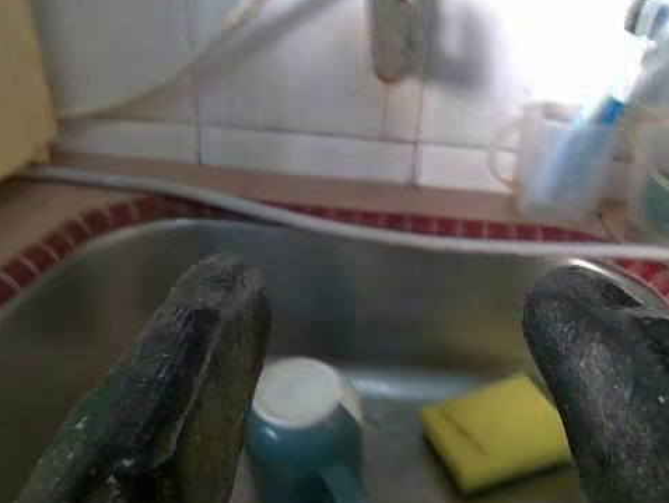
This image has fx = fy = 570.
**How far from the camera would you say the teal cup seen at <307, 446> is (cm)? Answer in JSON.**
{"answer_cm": 32.6}

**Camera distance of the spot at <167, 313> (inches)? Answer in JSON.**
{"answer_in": 3.0}

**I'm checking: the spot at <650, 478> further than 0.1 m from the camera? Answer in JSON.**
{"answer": false}

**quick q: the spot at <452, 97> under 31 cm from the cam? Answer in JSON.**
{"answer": false}

